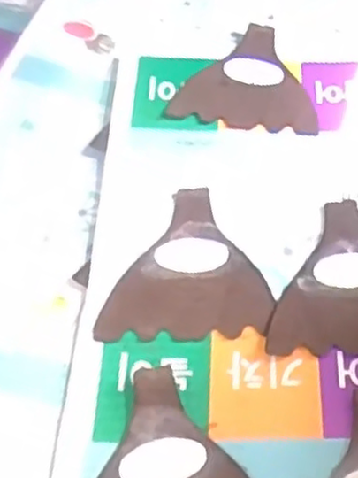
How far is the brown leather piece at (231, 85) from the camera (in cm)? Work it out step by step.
Edge pixels: (163, 113), (317, 114)
Actual size ≈ 13.1 cm
Size in the image = √((317 - 163)² + (114 - 113)²) = 154 px
Focal length ≈ 700 px
Depth = focal length × actual size / size in the image = 700 × 13.1 / 154 = 59.5 cm
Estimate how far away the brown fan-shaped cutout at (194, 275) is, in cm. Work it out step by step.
Edge pixels: (103, 305), (275, 305)
Actual size ≈ 12.2 cm
Size in the image = 275 - 103 = 172 px
Depth = focal length × actual size / size in the image = 700 × 12.2 / 172 = 49.7 cm
